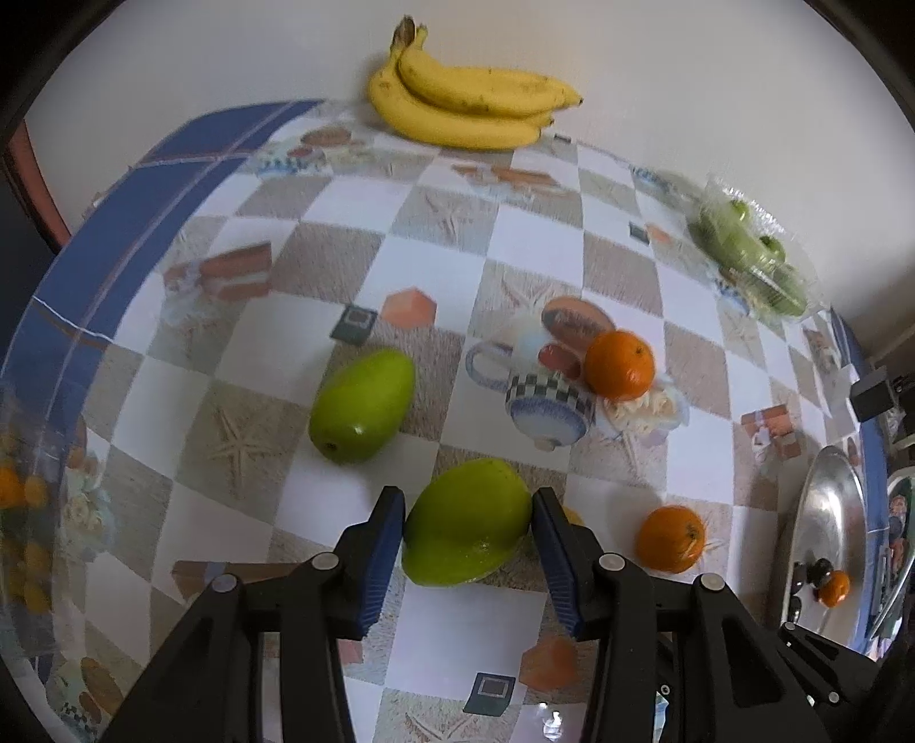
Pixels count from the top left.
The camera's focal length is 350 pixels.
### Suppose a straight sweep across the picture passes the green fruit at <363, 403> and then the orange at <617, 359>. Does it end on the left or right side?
right

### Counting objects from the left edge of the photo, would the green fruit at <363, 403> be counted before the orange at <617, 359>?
yes

